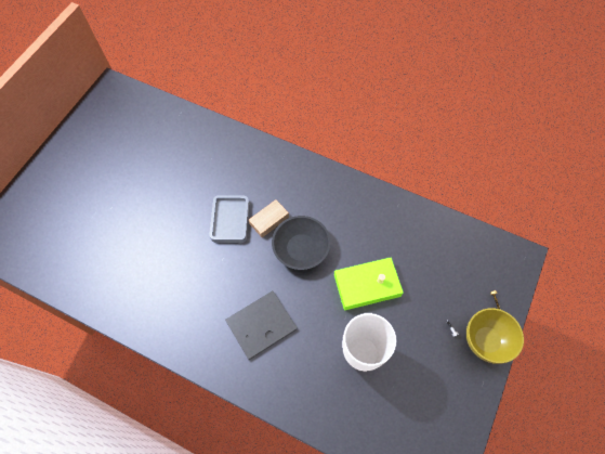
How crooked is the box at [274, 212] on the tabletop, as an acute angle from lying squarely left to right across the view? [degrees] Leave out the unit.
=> 40
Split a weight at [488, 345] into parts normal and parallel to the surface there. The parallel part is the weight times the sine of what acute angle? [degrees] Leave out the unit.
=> 0
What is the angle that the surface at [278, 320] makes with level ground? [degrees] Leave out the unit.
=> 0
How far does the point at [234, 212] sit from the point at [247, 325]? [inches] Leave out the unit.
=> 10
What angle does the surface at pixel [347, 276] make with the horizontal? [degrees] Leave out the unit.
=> 0
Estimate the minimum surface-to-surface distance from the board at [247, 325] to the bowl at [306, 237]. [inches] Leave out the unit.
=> 2
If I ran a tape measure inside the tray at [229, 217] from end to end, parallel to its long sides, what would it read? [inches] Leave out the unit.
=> 4
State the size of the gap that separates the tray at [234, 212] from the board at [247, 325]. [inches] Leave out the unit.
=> 5
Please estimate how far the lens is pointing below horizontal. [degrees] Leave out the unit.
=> 65
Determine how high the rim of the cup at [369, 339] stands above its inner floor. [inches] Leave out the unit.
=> 5
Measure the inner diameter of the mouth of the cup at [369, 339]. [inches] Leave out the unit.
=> 3
